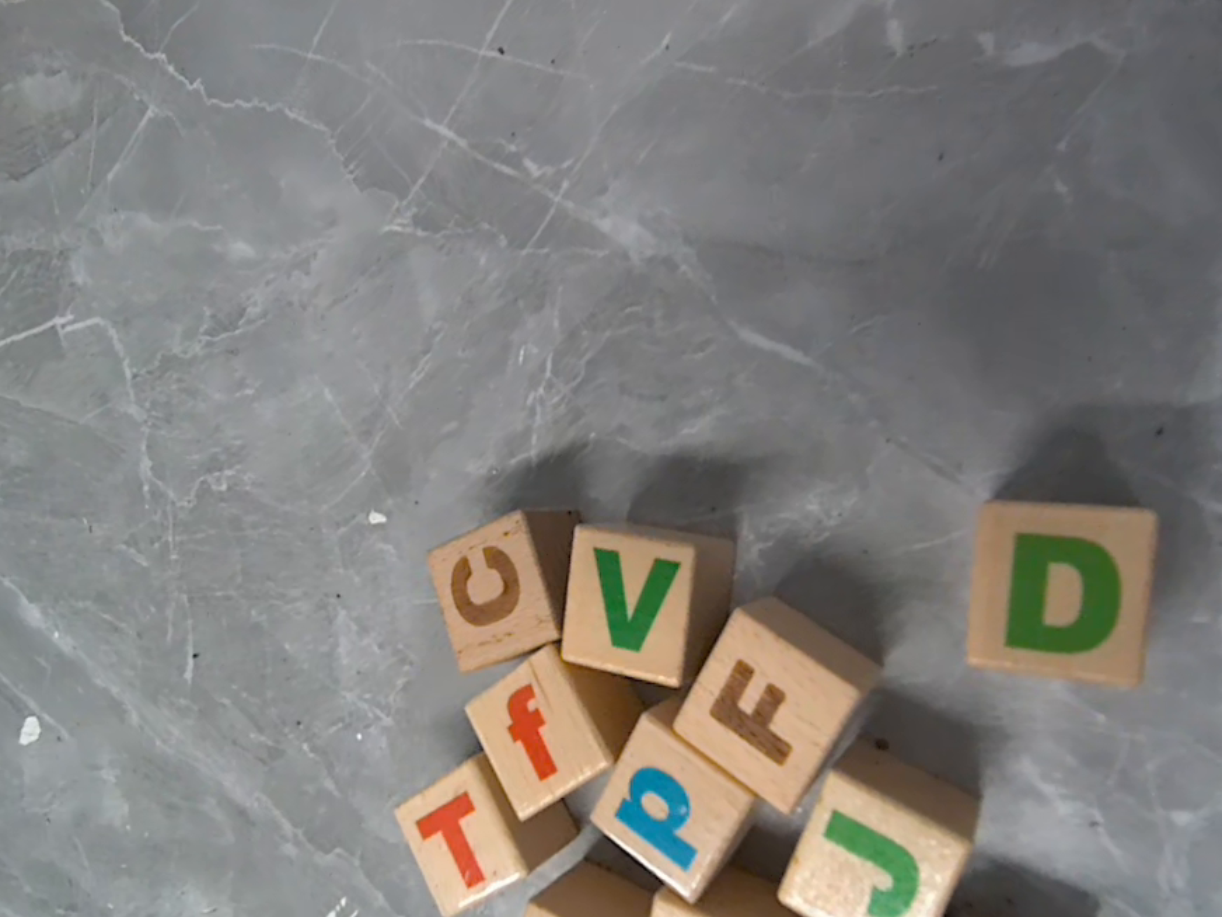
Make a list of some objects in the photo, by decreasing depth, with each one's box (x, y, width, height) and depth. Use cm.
wooden letter block: [427, 510, 152, 162], 22.6 cm
wooden letter block: [467, 645, 175, 172], 22.2 cm
wooden letter block: [596, 700, 158, 199], 20.9 cm
wooden letter block: [562, 526, 172, 162], 20.9 cm
wooden letter block: [675, 597, 206, 216], 19.8 cm
wooden letter block: [967, 502, 191, 186], 17.4 cm

